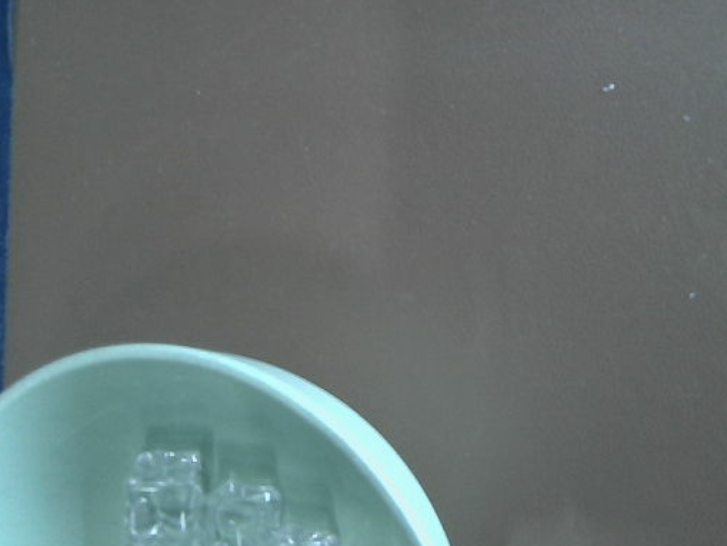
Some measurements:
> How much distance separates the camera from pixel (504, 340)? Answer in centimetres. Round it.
18 centimetres
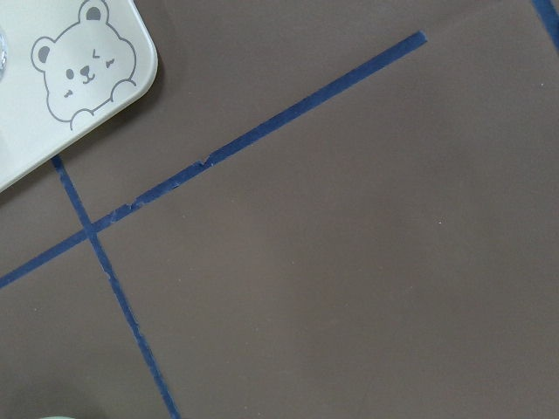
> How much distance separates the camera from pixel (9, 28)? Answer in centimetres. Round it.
38 centimetres
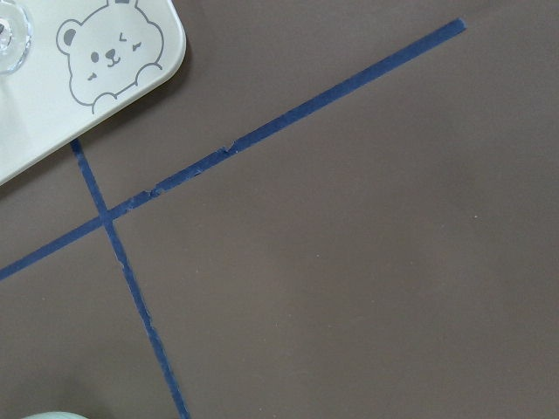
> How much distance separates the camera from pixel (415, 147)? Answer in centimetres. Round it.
29 centimetres
